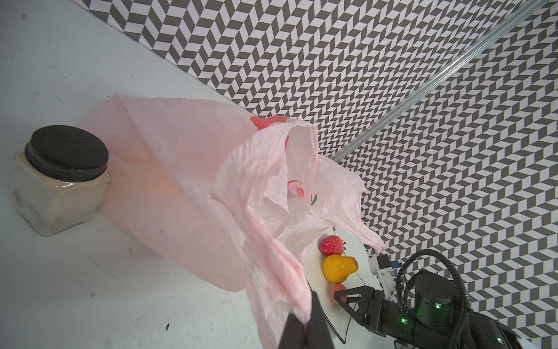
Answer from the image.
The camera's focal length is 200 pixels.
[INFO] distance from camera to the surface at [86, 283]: 7.8 in.
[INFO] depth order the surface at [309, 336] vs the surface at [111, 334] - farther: The surface at [111, 334].
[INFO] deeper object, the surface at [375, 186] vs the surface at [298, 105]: The surface at [375, 186].
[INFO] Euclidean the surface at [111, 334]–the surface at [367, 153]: 35.8 in.
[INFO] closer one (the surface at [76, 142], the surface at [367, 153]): The surface at [76, 142].
